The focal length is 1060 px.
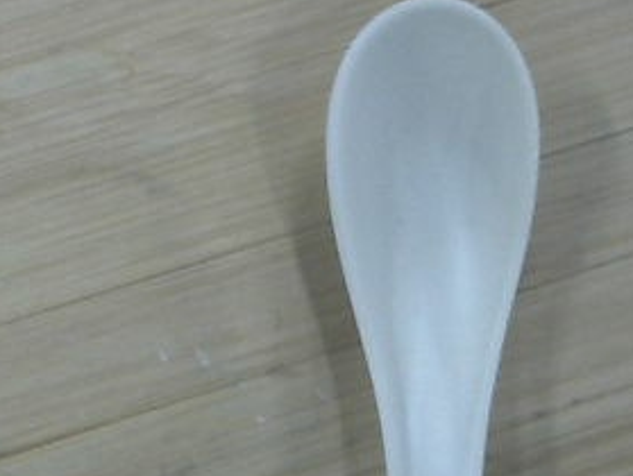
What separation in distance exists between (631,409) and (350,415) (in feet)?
0.166

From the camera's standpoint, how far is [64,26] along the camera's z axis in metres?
0.194

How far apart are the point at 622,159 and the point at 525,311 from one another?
34 mm

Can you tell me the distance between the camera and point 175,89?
0.193 metres

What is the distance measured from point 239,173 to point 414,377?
48 mm

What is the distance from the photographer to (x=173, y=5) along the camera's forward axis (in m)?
0.194

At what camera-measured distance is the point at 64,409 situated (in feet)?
0.628

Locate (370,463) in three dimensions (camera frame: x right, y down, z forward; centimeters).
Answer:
(1.0, 4.0, 19.1)

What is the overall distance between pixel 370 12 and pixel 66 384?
0.087 meters

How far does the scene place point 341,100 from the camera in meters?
0.179

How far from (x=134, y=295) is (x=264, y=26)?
5.4cm

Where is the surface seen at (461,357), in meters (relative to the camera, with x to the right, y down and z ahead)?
(0.024, 0.020, 0.179)

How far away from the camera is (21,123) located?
193 millimetres

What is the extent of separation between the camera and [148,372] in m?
0.192

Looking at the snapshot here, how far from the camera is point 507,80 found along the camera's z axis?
0.181 metres

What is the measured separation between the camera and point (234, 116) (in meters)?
0.193

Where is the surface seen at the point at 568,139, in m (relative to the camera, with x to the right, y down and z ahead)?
(0.047, -0.018, 0.194)
